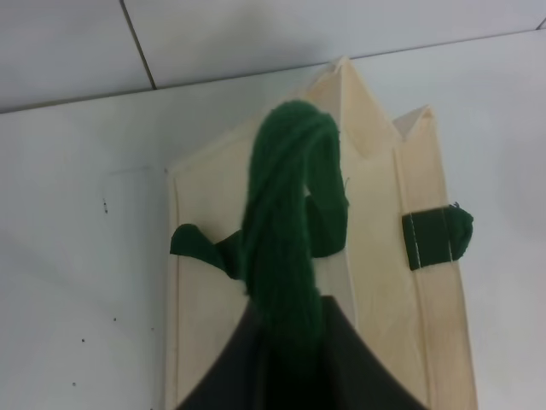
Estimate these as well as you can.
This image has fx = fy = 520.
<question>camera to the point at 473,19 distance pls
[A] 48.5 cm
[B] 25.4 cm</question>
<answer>A</answer>
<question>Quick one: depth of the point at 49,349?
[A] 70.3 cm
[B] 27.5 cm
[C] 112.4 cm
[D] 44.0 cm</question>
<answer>D</answer>
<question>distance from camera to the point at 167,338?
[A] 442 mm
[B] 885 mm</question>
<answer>A</answer>
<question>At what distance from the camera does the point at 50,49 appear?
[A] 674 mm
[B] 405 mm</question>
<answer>B</answer>
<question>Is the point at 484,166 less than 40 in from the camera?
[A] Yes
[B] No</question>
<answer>A</answer>
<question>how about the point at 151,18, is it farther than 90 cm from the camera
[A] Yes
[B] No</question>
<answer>B</answer>
